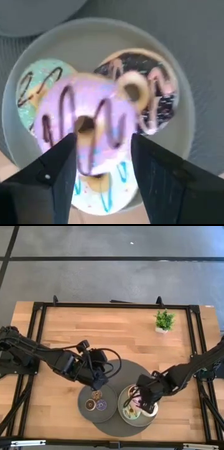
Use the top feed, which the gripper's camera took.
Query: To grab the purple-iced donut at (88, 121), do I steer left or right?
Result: left
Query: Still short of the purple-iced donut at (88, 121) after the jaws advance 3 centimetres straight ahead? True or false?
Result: true
